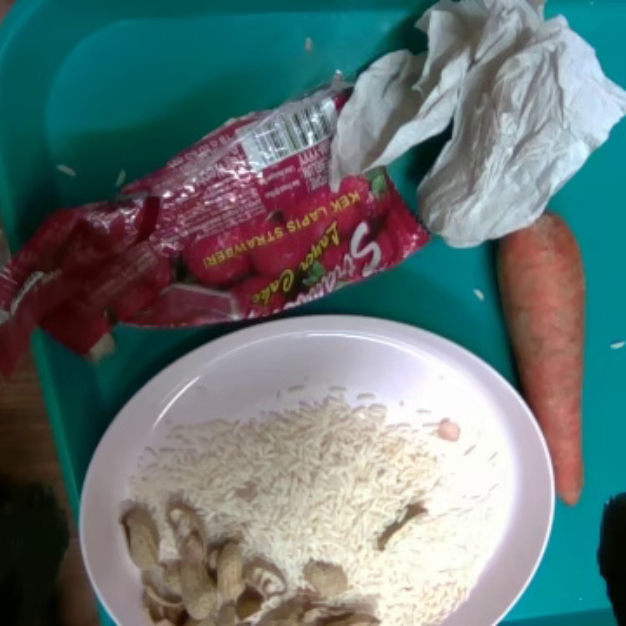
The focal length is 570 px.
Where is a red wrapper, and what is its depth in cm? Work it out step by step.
Position in the image: (225, 240)
Opposite edges: (156, 171), (219, 320)
Size in the image = sqrt((219 - 156)^2 + (320 - 171)^2) = 162 px
Physical size ≈ 5.2 cm
Depth = focal length * physical size / size in the image = 570 * 5.2 / 162 = 18.3 cm
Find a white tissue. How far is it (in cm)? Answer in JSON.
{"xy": [508, 77], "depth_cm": 13.8}
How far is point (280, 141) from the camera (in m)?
0.173
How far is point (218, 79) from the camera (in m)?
0.183
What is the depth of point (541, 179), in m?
0.156
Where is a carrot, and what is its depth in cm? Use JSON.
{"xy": [538, 251], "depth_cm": 18.9}
